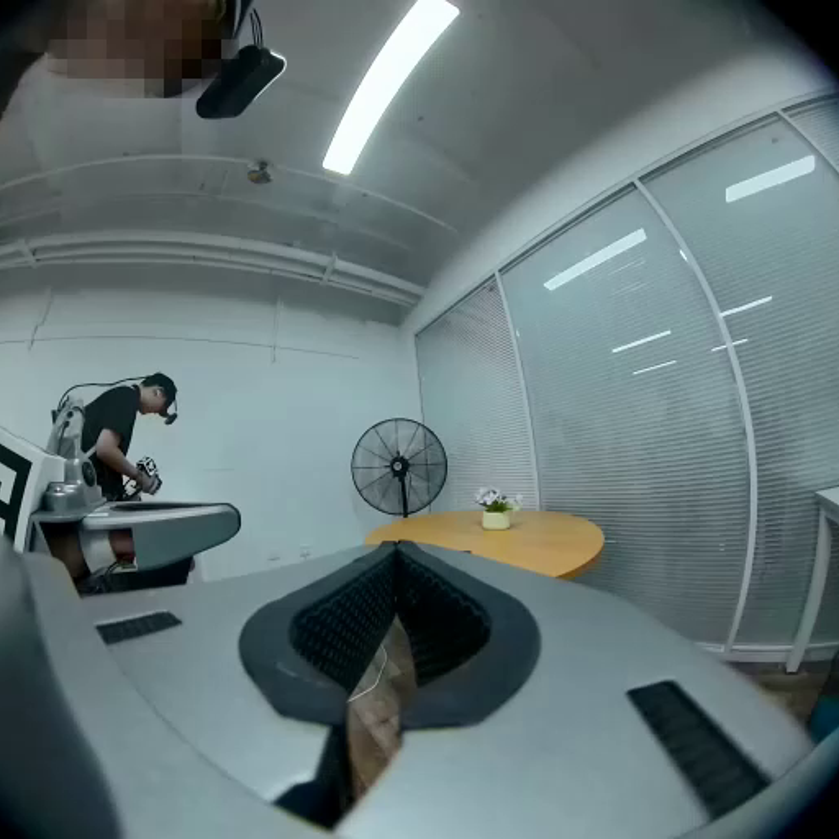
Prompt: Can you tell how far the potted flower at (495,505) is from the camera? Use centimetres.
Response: 102.4 centimetres

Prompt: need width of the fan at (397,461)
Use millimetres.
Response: 790 millimetres

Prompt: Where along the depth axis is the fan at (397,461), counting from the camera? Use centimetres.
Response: 201.4 centimetres

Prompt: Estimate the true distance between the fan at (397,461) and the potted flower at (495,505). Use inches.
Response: 42.6 inches

